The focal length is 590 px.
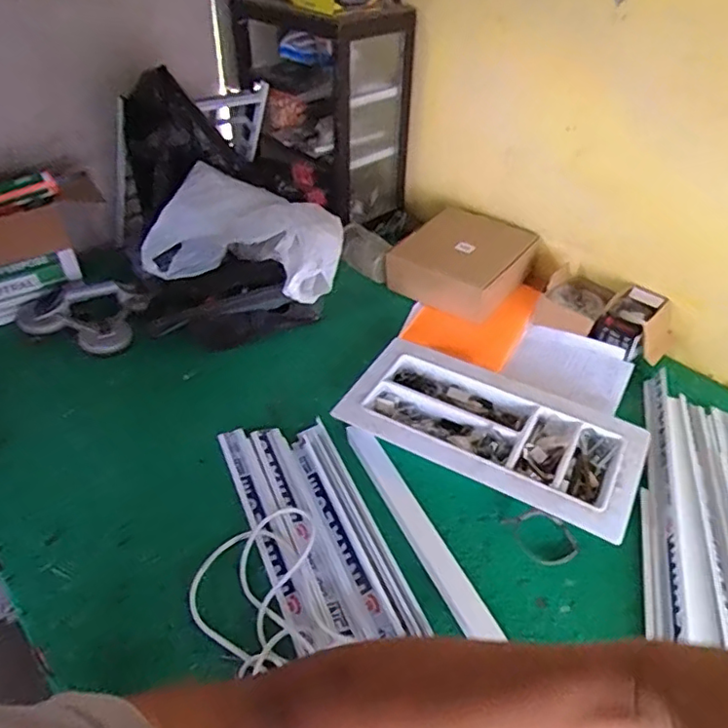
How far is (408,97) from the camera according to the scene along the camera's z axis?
145.8cm

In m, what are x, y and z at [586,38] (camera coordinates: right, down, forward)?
(0.413, -0.606, 1.093)

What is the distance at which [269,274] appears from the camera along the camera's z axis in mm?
1229

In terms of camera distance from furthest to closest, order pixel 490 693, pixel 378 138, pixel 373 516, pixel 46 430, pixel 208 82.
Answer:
pixel 208 82, pixel 378 138, pixel 46 430, pixel 373 516, pixel 490 693

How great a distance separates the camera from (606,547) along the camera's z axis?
2.848 feet

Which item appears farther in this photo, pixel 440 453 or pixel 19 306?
pixel 19 306

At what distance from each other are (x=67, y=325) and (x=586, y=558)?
1.02m

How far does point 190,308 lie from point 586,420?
2.499 feet

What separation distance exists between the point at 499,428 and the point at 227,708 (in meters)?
0.78

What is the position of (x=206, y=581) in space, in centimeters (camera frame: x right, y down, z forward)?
(-22.3, 30.7, 83.8)

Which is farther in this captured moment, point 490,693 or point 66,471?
point 66,471

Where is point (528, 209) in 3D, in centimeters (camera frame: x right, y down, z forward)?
(36.9, -34.8, 132.1)

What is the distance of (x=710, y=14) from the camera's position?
3.174 ft

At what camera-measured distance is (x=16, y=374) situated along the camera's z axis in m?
1.11

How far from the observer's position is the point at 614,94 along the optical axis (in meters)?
1.11

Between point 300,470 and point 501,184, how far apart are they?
0.80m

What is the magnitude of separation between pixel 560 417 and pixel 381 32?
0.87 m

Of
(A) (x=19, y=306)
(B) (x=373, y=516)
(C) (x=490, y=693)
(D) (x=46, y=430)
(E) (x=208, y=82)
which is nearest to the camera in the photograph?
(C) (x=490, y=693)

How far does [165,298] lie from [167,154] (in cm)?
29.1

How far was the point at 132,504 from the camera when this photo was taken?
3.044ft

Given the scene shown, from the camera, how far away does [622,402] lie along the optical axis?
111.1 cm

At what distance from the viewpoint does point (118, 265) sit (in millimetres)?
1448

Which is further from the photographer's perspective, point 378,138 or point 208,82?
point 208,82
